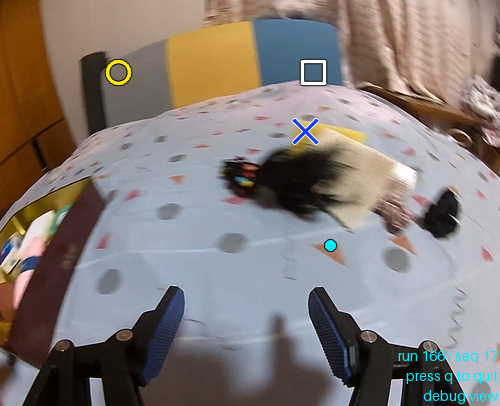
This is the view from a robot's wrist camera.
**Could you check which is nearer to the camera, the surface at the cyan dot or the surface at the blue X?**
the surface at the cyan dot

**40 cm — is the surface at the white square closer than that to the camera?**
nope

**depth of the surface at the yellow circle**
83.5 cm

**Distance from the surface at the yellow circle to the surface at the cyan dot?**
117.0 cm

